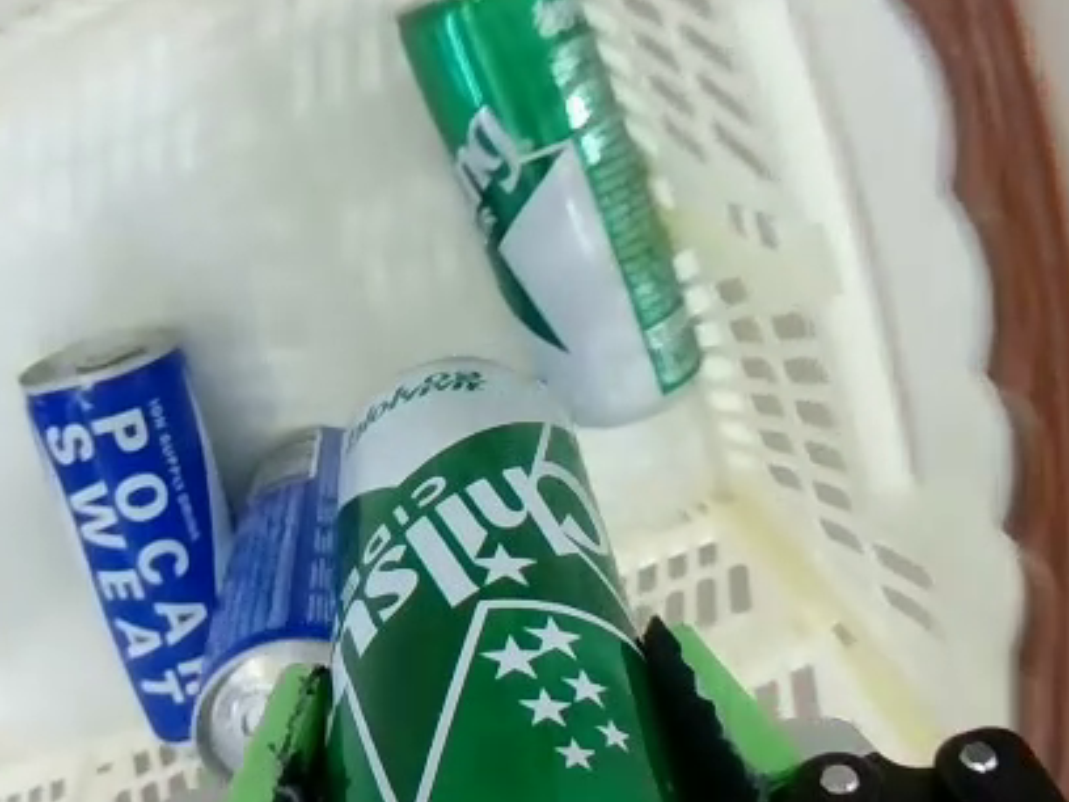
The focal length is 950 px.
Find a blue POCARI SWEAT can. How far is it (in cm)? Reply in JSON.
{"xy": [127, 522], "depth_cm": 27.0}
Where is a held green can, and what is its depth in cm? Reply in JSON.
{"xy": [486, 667], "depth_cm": 11.7}
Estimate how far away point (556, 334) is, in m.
0.264
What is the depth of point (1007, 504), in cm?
12.8
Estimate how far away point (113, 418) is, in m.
0.260
